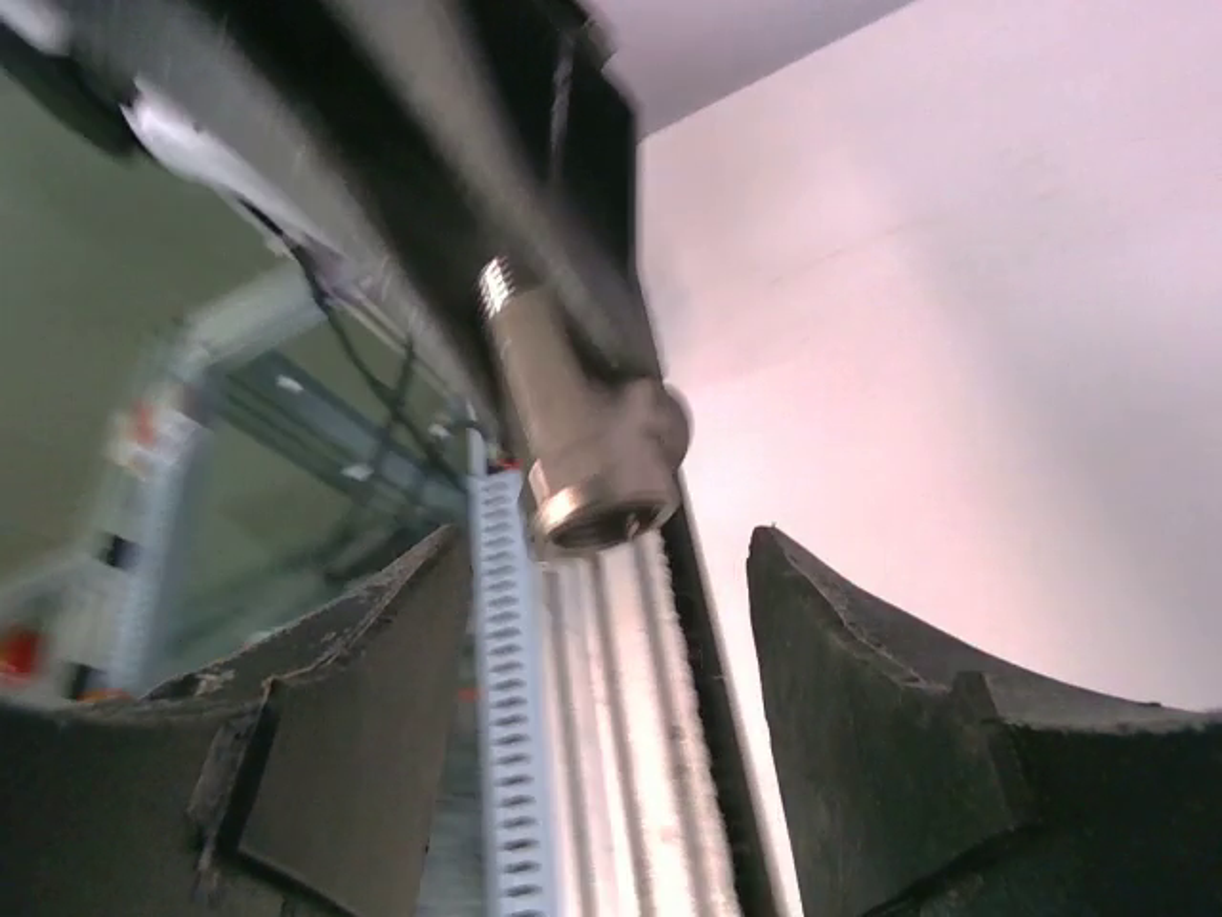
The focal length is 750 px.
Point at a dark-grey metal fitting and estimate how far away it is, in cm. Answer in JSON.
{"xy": [604, 447], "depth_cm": 12.8}
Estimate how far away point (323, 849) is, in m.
0.07
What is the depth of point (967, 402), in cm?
41.0
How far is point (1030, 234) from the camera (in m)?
0.44
